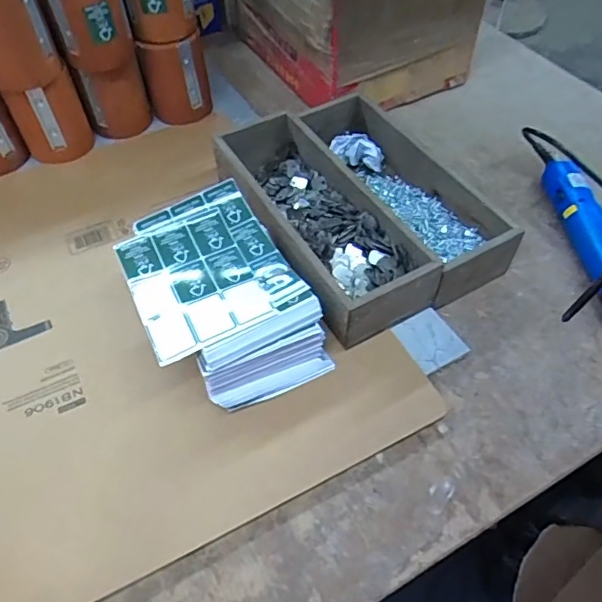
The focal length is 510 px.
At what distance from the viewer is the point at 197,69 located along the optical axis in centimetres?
64.4

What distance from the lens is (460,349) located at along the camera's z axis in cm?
47.3

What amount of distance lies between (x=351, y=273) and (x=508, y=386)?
17.6 centimetres

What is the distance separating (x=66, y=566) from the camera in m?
0.350

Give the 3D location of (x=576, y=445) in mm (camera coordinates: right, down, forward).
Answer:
(232, 122, 424)

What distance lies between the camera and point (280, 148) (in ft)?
2.045

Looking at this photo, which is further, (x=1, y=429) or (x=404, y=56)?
(x=404, y=56)

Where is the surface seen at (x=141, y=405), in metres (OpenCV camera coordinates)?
(-0.138, 0.091, 0.436)

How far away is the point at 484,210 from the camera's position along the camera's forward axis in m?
0.512

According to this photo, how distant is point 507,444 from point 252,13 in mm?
685

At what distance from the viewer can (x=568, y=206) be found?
1.843ft

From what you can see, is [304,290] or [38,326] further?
[38,326]

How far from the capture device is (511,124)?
0.710m

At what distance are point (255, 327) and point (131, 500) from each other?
0.163 metres

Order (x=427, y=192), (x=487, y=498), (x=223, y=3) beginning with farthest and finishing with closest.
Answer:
(x=223, y=3) → (x=427, y=192) → (x=487, y=498)

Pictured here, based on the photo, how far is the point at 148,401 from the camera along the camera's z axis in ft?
1.437

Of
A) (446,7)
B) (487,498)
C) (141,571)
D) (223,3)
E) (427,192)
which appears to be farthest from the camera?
(223,3)

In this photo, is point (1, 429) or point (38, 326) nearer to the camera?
point (1, 429)

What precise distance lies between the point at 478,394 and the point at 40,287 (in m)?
0.441

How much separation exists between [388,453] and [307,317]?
0.132 meters

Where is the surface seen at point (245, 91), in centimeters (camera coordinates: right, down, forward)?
(-8.0, -29.9, 74.0)

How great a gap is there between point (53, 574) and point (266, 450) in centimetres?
17.4

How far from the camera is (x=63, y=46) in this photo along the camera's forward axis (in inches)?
22.36
